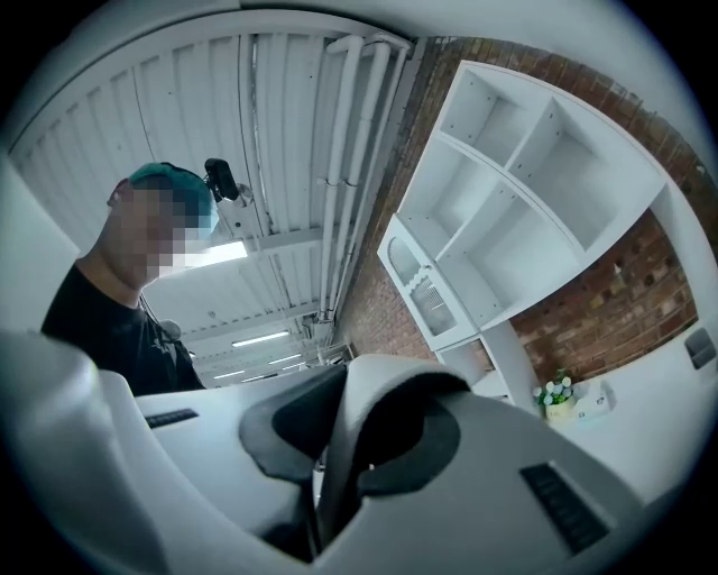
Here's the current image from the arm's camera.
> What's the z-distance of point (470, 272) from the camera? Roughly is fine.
About 69 cm
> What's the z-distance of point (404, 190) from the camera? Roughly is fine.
About 114 cm
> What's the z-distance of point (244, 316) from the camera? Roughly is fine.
About 296 cm
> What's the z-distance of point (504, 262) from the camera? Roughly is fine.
About 58 cm
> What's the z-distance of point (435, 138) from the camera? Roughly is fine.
About 50 cm
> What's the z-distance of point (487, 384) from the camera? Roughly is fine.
About 58 cm
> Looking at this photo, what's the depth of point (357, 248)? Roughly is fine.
About 204 cm
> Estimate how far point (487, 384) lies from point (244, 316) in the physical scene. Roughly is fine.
About 369 cm
